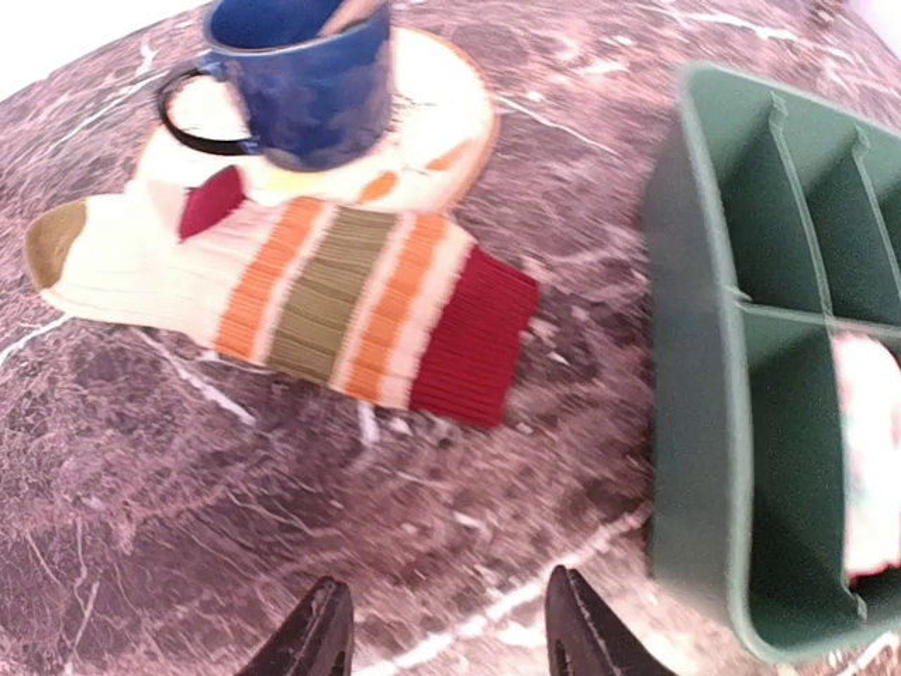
**Question:** Suppose someone pokes the tray at pixel (690, 352) so it slides left in the picture; does it go away from the centre or toward the centre of the frame?
**Answer:** toward the centre

**Question:** After turning this image 90 degrees to the right, is the mug at pixel (303, 71) in the bottom or top half?
**Answer:** top

